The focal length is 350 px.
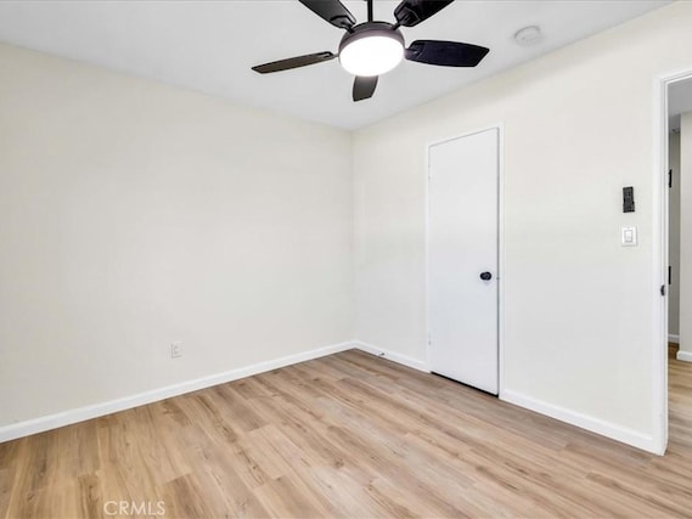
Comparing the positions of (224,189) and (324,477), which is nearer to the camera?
(324,477)

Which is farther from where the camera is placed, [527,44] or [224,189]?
[224,189]

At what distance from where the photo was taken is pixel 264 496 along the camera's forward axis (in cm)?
173

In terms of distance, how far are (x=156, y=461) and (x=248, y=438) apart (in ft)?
1.75

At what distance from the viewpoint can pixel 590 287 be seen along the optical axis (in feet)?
7.73

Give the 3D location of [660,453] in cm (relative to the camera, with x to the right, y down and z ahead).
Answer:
(179, 111, 209)

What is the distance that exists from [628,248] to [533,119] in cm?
107

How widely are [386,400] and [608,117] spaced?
245 centimetres

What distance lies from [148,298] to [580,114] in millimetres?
3331

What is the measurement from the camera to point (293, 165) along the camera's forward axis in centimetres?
358

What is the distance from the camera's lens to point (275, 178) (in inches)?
136

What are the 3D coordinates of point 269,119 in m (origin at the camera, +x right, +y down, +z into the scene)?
(-0.75, -1.36, 3.38)

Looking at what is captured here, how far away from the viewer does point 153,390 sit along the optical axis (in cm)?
273

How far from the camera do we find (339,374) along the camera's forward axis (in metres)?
3.32

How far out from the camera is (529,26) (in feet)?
7.11

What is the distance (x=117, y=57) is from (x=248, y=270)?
1.87 m

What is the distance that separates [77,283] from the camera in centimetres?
239

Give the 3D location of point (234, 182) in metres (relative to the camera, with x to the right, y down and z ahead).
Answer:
(-1.02, -0.70, 3.15)

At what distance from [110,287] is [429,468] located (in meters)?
2.46

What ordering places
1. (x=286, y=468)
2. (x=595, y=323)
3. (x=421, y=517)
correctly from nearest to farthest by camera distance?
(x=421, y=517), (x=286, y=468), (x=595, y=323)

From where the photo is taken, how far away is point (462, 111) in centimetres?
301

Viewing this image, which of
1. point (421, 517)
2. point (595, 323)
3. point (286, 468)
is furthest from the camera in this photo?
point (595, 323)

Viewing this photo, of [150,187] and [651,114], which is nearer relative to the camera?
[651,114]
